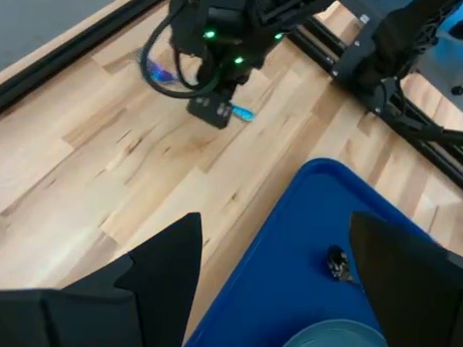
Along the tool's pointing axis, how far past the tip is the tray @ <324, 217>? around 36.6 centimetres
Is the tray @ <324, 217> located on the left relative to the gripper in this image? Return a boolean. false
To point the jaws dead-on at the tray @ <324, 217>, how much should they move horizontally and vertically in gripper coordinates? right by 11.4 centimetres, down by 19.3 centimetres
